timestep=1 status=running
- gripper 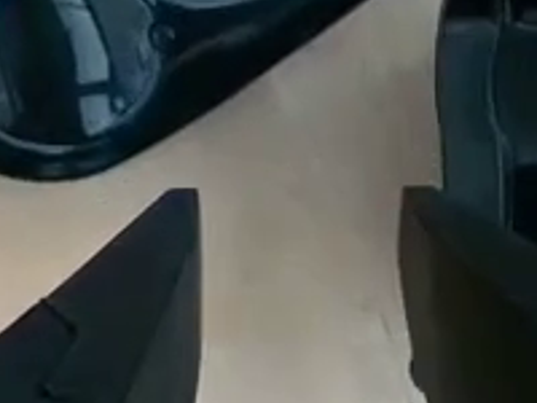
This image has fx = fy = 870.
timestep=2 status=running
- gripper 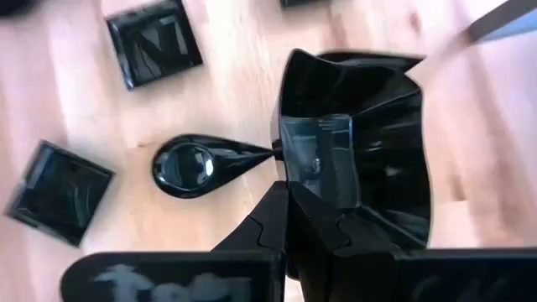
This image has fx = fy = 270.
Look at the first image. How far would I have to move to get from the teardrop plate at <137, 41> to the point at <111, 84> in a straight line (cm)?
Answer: 1.0 centimetres
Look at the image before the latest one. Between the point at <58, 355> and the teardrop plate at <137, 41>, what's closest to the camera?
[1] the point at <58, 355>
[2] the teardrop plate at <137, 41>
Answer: 1
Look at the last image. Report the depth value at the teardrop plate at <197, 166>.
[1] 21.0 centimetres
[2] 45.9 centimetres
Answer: 1
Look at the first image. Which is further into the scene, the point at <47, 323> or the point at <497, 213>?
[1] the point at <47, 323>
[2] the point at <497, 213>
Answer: 2
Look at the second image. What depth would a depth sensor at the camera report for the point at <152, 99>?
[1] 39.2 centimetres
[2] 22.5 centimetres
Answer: 2
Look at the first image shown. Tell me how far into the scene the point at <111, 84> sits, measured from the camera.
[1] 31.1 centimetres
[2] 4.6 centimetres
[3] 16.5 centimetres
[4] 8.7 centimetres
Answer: 3
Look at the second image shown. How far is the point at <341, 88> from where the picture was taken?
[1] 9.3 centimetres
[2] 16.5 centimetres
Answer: 2
